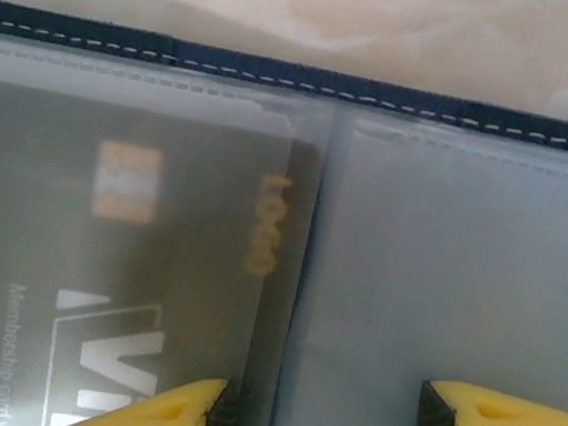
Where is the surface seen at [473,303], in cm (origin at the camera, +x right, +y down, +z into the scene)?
(2.7, 1.3, 8.5)

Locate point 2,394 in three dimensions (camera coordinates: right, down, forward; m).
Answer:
(-0.045, 0.029, 0.103)

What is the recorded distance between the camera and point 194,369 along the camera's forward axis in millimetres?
95

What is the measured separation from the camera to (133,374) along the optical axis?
0.320ft

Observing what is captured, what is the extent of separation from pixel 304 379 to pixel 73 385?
37mm

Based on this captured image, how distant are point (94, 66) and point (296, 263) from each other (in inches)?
1.63

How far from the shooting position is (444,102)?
0.086 metres

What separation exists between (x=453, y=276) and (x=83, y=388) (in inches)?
2.38

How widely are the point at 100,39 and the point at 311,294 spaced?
50mm

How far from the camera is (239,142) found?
0.087m

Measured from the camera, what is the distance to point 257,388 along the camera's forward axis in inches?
3.72

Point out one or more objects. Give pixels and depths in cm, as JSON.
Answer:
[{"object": "black card", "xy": [66, 268], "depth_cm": 9.6}]

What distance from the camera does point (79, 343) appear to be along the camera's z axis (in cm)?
9.8

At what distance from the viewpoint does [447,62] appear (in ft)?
0.281

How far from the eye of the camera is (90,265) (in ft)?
0.311
